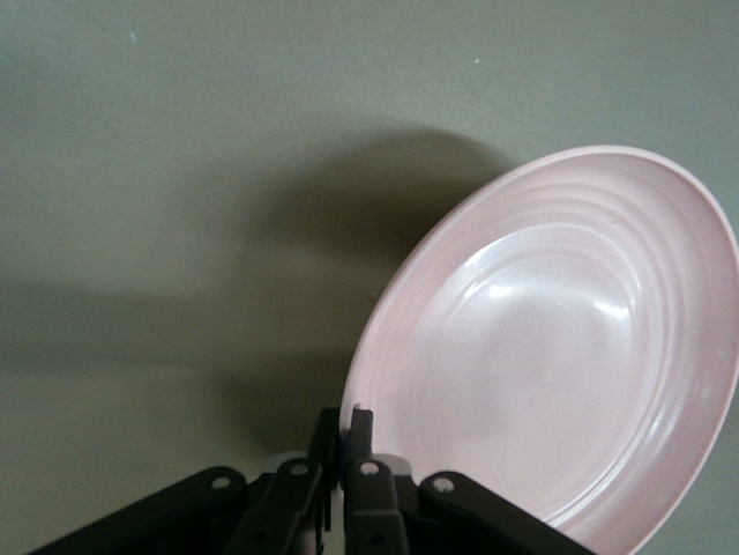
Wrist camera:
The distance between the lens and the spot at pixel 409,53 is 0.19 m.
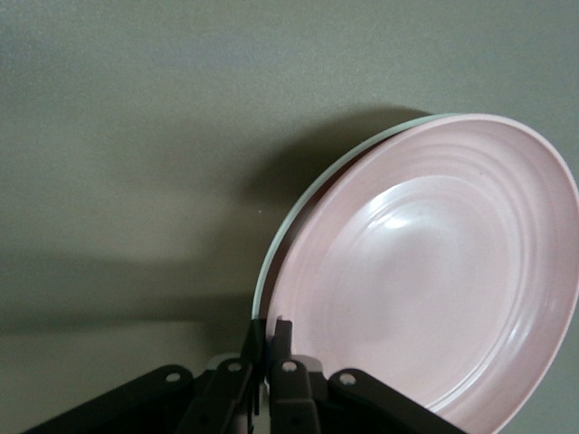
The distance between the lens and the spot at pixel 179,25 is 0.14 m.
